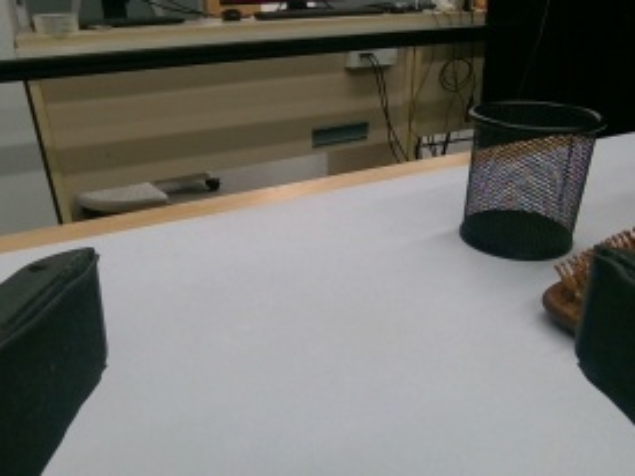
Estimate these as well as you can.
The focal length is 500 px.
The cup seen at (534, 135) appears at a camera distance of 32.4 cm.
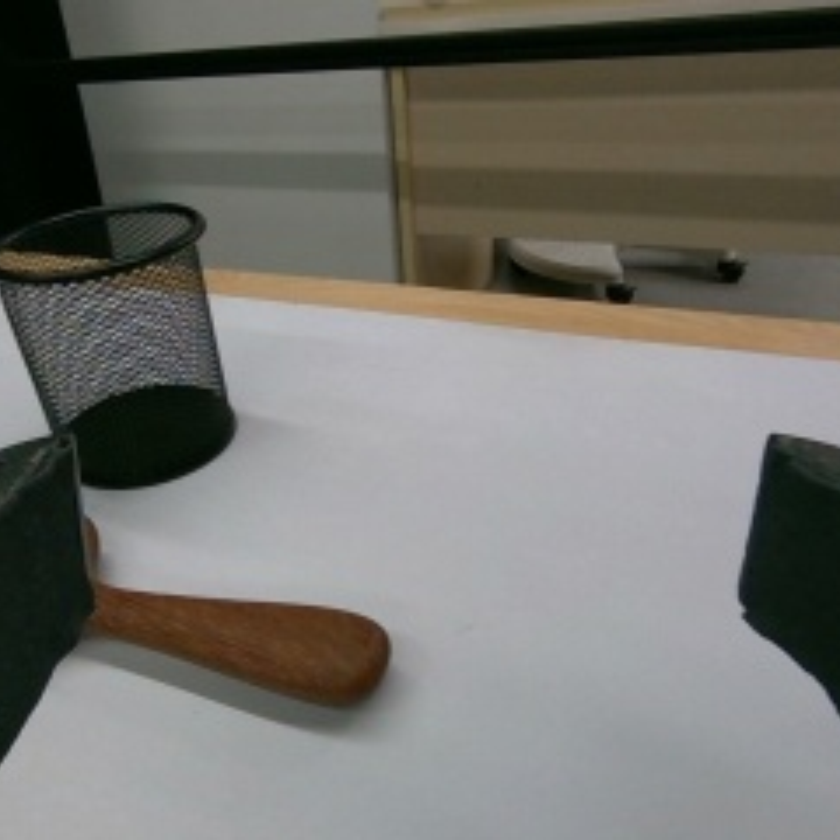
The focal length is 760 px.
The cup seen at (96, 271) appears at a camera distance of 27.3 cm.
